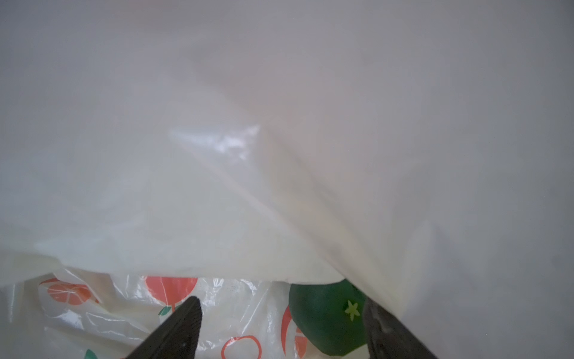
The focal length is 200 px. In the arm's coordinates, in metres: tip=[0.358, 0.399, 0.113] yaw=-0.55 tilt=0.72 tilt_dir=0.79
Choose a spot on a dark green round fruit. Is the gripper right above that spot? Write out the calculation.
Dark green round fruit: pixel (326, 308)
Where the gripper would land: (261, 273)
Error right in the image ~ 0.036 m
Error up in the image ~ -0.012 m
Image right, in the arm's axes = (cos(yaw), sin(yaw)) = (cos(-0.55), sin(-0.55)) = (0.853, -0.523)
Image up, in the arm's axes = (-sin(yaw), cos(yaw)) = (0.523, 0.853)
Move = error right * image right + error up * image up = 0.036 * (0.853, -0.523) + (-0.012) * (0.523, 0.853) = (0.024, -0.029) m
New position = tip + move = (0.358, 0.399) + (0.024, -0.029) = (0.382, 0.370) m
Length of the move = sqrt(0.024**2 + (-0.029)**2) = 0.038 m
Lined up (within 0.02 m)? 0.038 >= 0.02, so no
